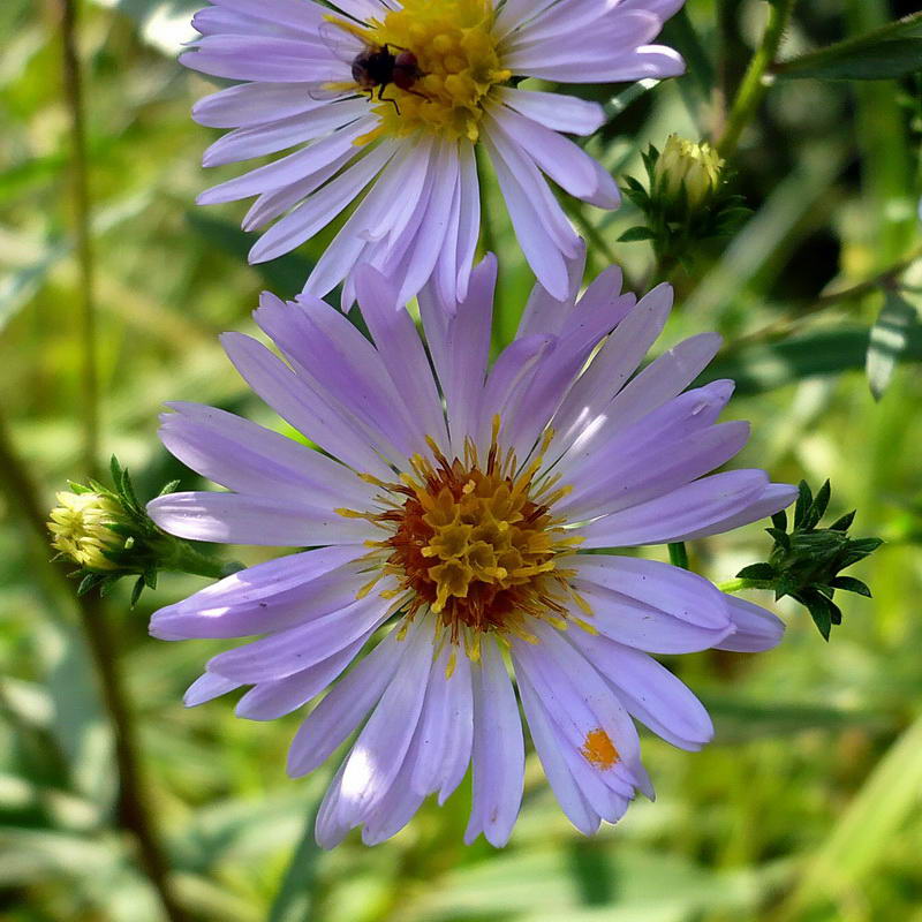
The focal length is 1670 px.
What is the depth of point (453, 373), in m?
0.085
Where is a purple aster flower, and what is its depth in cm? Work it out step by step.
Position in the image: (467, 548)
Endpoints: (153, 617), (794, 492)
Size in pixels = √((794 - 153)² + (617 - 492)²) = 653 px
Real size ≈ 3.2 cm
Distance from the camera = focal length · real size / size in pixels = 1670 · 3.2 / 653 = 8.2 cm
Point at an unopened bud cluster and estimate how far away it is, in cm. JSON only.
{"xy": [684, 199], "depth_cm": 8.3}
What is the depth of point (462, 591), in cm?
8.8
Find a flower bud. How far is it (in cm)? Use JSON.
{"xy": [87, 529], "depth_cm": 8.3}
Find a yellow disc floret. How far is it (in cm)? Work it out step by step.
Position in the image: (476, 544)
Endpoints: (375, 482), (584, 625)
Size in pixels = √((584 - 375)² + (625 - 482)²) = 253 px
Real size ≈ 1.4 cm
Distance from the camera = focal length · real size / size in pixels = 1670 · 1.4 / 253 = 9.2 cm
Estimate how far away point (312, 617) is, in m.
0.083
